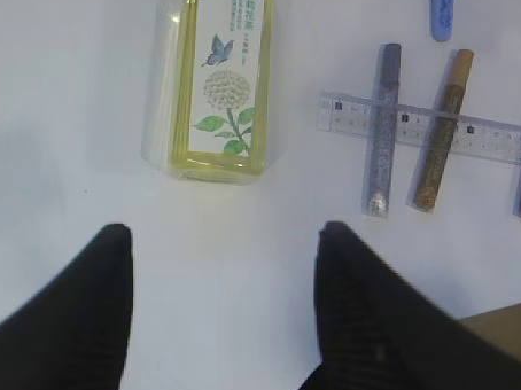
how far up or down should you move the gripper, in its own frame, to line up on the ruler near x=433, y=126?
85 mm down
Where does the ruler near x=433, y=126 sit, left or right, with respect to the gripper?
right
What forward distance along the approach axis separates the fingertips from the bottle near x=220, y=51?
238 mm
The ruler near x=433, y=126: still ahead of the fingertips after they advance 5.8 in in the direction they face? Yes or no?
yes
